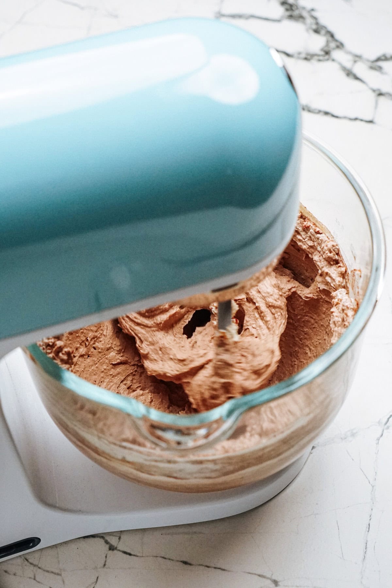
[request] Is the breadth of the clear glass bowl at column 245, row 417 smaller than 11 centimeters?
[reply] no
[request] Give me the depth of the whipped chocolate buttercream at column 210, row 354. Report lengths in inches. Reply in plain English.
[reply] The whipped chocolate buttercream at column 210, row 354 lies at roughly 25.3 inches from the camera.
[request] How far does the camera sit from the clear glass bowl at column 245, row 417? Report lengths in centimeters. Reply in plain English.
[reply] From the lens, the clear glass bowl at column 245, row 417 is about 56.1 centimeters away.
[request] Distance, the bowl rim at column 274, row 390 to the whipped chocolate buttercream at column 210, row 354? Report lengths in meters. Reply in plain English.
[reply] Measured in 3D, the distance from the bowl rim at column 274, row 390 to the whipped chocolate buttercream at column 210, row 354 is 0.098 meters.
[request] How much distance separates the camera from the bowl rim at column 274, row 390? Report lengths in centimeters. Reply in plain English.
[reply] The camera is separated from the bowl rim at column 274, row 390 by 55.3 centimeters.
